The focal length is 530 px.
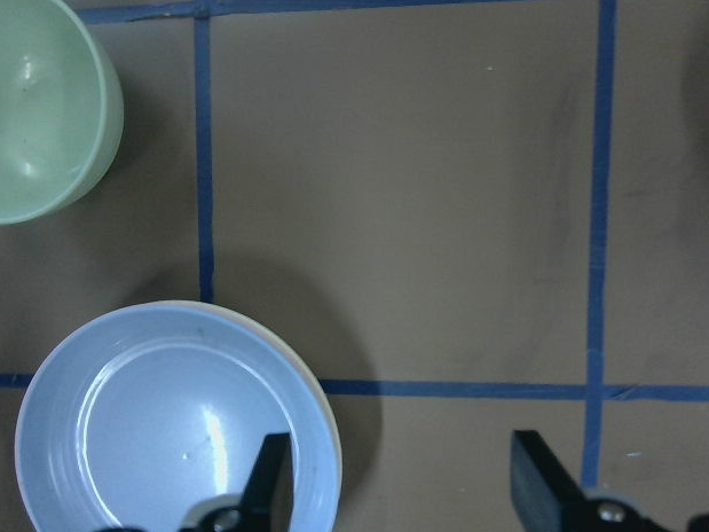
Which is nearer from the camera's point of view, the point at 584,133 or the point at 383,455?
the point at 584,133

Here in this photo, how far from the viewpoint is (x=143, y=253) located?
35.0cm

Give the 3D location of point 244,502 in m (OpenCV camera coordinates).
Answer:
(-0.024, 0.051, 0.115)

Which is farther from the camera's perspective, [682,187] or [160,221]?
[160,221]

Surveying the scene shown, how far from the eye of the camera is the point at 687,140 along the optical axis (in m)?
0.302

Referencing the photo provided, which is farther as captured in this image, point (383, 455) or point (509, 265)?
point (383, 455)

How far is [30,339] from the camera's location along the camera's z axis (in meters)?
0.367

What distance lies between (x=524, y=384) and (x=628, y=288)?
0.278 ft

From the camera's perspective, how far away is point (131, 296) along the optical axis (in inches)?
13.94

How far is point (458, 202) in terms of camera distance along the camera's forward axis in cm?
32.2

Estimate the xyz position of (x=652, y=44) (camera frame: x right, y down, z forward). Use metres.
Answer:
(0.172, -0.128, 0.300)

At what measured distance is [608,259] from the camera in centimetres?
31.3

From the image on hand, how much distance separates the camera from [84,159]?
0.340 meters

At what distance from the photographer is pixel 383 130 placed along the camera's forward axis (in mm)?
323

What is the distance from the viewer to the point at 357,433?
0.343 m

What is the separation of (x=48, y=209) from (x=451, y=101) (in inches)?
9.40

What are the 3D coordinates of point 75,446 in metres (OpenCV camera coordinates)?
(-0.187, 0.121, 0.358)

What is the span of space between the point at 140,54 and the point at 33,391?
0.218m

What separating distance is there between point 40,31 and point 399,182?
240mm

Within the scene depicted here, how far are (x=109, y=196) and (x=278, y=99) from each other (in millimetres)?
129

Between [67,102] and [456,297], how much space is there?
27.6 cm
